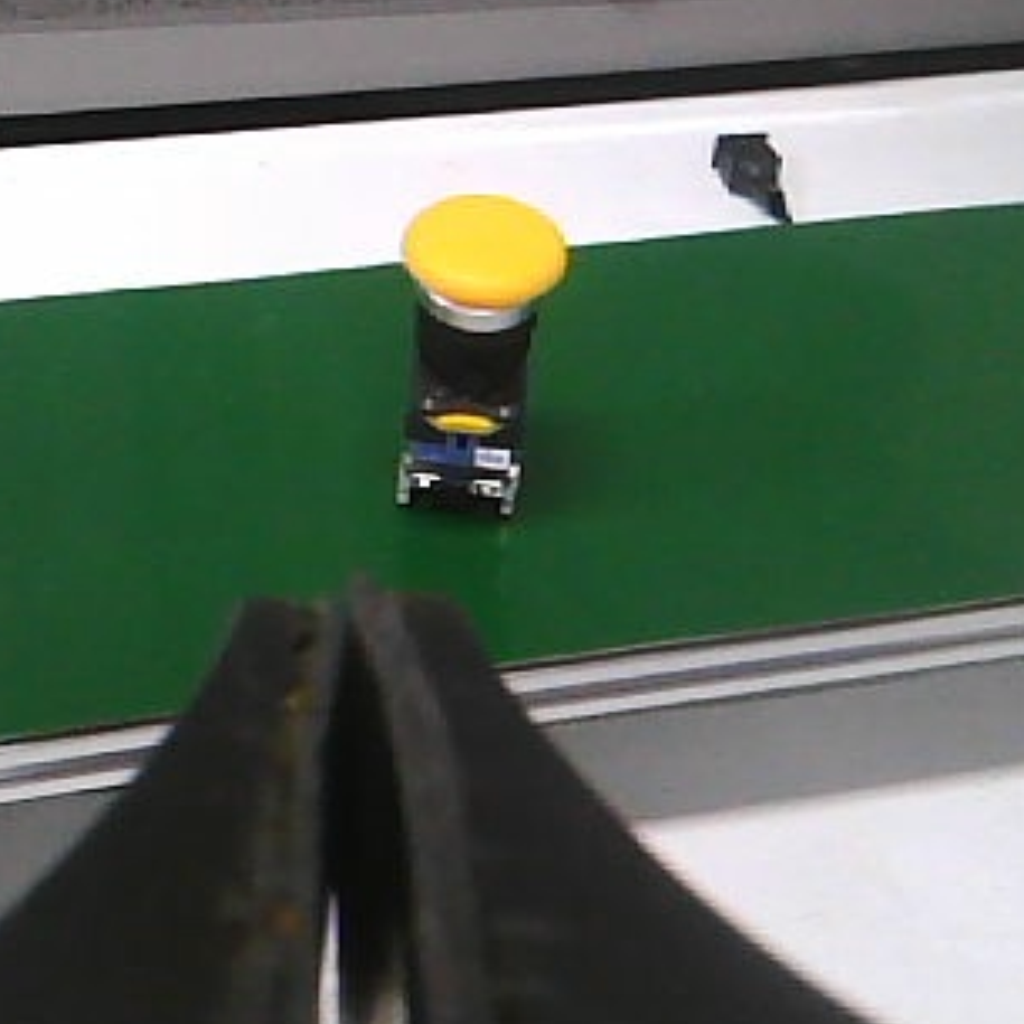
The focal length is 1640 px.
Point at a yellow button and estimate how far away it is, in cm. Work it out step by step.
Location: (478, 250)
Edges: (404, 251), (565, 251)
Apparent size = 565 − 404 = 161 px
Physical size ≈ 3.6 cm
Depth = focal length × physical size / apparent size = 1640 × 3.6 / 161 = 36.7 cm
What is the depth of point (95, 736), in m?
0.36
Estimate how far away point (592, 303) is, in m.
0.47
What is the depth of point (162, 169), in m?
0.64
